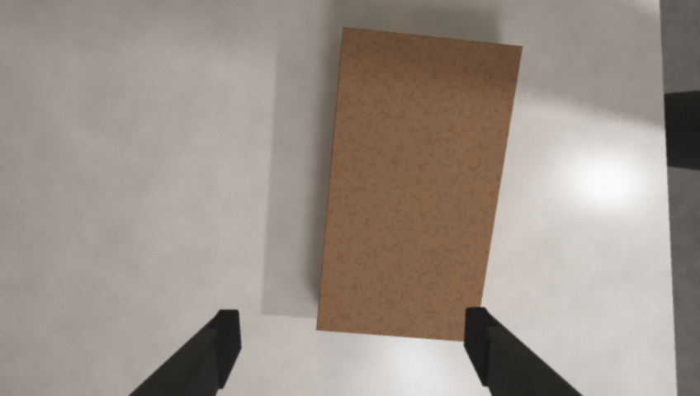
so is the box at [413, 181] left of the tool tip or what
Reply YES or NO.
NO

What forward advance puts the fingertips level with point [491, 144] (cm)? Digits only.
20.1

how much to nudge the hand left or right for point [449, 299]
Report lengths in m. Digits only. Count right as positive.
+0.088

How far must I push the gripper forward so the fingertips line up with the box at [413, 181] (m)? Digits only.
0.198

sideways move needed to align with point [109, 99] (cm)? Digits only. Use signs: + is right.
-21.9

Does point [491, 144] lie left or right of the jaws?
right

